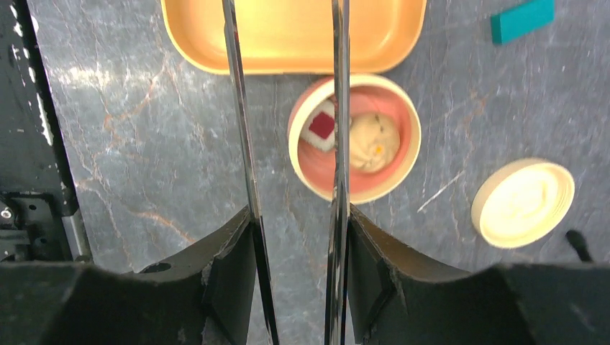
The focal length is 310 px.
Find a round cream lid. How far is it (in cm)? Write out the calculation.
Pixel: (523, 202)
Edge pixels: (481, 235), (564, 167)
Apparent size = sqrt((564 - 481)^2 + (235 - 167)^2) = 107 px
Real size ≈ 11.8 cm
Distance = focal length * real size / apparent size = 310 * 11.8 / 107 = 34.2 cm
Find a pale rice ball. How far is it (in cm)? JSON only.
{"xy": [374, 141], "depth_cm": 28.2}
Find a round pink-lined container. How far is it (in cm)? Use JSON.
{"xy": [367, 195], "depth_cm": 29.6}
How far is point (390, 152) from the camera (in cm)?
28.9
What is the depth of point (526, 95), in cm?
32.3
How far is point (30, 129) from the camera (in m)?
0.273
